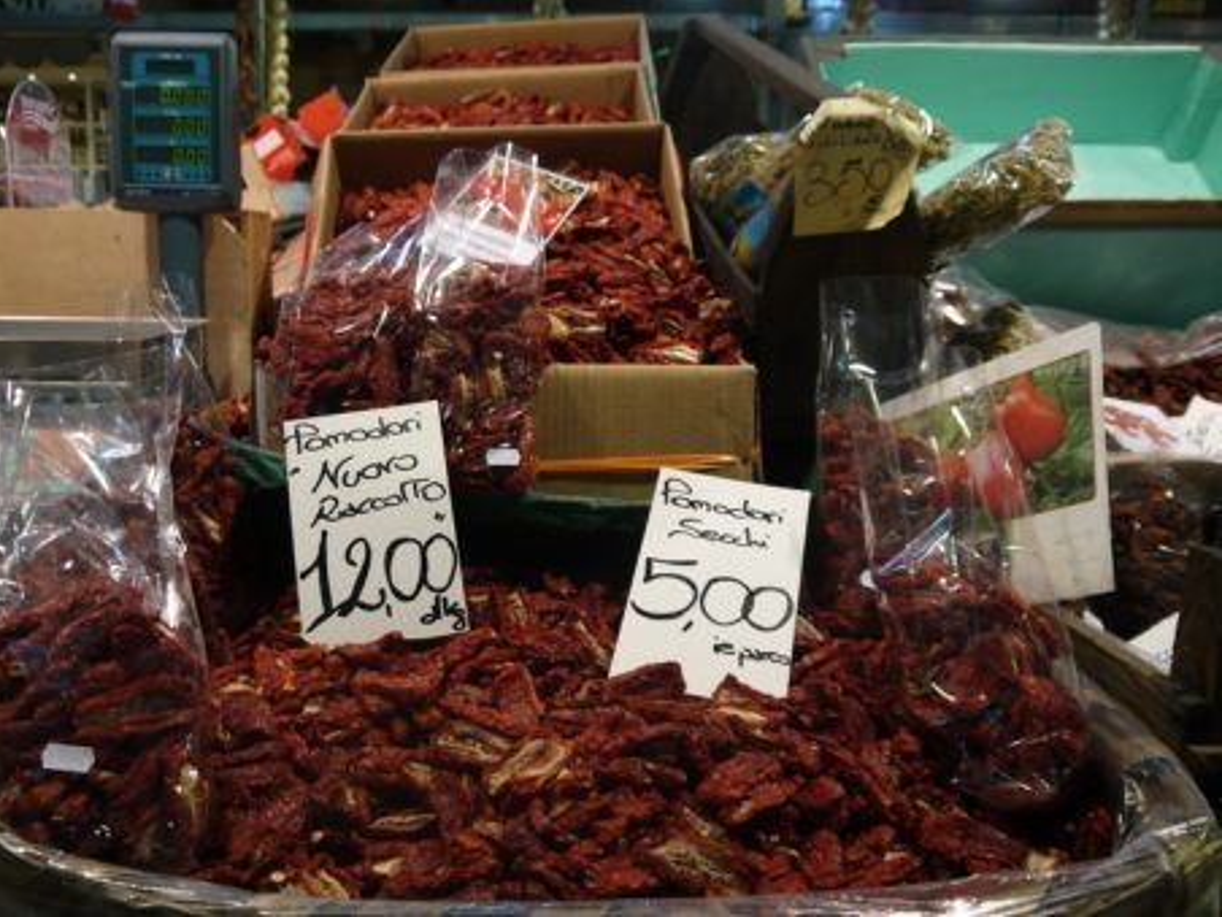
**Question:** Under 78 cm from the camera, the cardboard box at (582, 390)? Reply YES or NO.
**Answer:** NO.

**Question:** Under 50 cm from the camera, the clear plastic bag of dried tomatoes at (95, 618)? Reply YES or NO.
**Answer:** NO.

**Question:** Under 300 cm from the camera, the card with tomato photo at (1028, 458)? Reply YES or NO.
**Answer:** YES.

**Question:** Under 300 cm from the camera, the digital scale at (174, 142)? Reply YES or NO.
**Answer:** YES.

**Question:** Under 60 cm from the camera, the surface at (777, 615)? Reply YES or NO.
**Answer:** NO.

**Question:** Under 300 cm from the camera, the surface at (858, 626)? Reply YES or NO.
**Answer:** YES.

